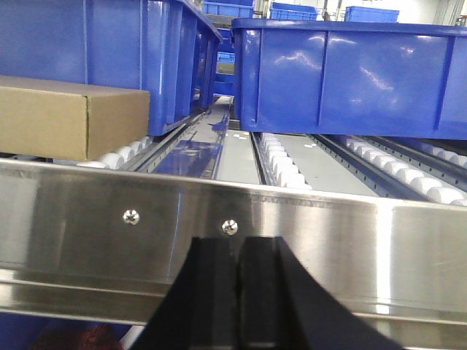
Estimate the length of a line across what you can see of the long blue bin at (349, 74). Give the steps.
Physical size: about 16.9 cm
Endpoints: (347, 133), (352, 22)
Size in the image = sqrt((352 - 347)^2 + (133 - 22)^2) = 111 px
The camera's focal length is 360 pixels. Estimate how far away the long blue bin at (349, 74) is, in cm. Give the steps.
Depth = focal length * physical size / size in the image = 360 * 16.9 / 111 = 54.8 cm
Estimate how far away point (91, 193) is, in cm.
20.7
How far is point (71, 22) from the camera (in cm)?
42.6
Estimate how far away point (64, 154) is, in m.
0.302
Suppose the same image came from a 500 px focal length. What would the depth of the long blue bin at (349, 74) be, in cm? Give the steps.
Depth = focal length * physical size / size in the image = 500 * 16.9 / 111 = 76.1 cm
